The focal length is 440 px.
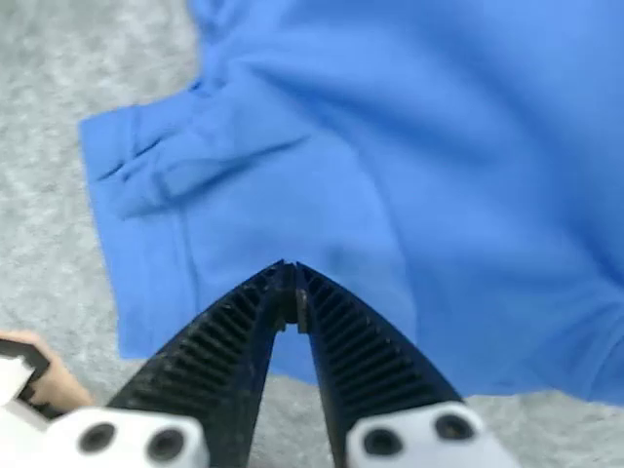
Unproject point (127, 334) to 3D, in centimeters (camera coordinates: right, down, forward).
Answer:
(-7.8, 4.7, 19.3)

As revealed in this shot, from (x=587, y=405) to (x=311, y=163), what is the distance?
6.01 inches

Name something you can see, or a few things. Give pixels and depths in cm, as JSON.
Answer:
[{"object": "sleeve", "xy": [147, 175], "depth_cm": 14.5}, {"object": "blue fabric", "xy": [468, 194], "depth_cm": 14.2}]

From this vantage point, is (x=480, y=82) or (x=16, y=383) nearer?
(x=480, y=82)

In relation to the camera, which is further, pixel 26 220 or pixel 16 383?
pixel 16 383

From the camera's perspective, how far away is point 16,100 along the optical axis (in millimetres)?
143

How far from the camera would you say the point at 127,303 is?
7.23 inches

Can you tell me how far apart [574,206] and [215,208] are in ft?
0.382

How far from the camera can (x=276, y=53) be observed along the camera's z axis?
0.411 feet

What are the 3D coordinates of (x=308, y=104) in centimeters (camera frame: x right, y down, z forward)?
(0.0, -3.7, 13.4)

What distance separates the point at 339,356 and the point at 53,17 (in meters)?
0.124

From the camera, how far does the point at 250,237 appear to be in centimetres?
15.6

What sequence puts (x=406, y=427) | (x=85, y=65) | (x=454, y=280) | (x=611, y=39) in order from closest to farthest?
(x=406, y=427)
(x=611, y=39)
(x=85, y=65)
(x=454, y=280)

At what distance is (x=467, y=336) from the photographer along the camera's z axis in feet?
0.539

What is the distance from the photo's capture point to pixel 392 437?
2.95 inches

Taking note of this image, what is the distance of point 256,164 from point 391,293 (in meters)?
0.066

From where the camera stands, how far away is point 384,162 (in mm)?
140

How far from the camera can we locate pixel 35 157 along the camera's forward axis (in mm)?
153
